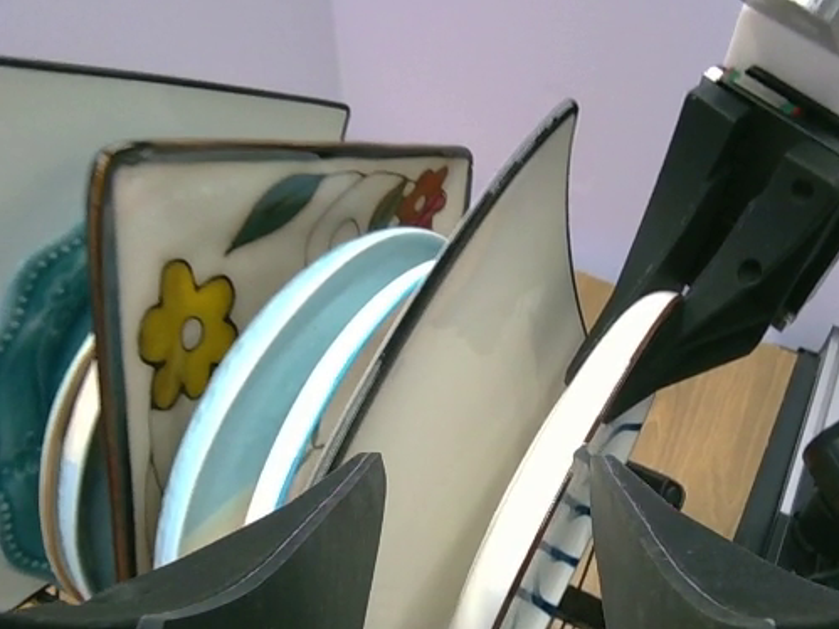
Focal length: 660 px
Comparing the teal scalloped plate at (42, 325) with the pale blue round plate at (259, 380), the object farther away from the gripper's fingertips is the teal scalloped plate.
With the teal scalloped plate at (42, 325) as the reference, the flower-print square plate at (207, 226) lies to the right in the picture.
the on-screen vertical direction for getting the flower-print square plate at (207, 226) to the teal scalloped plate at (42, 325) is down
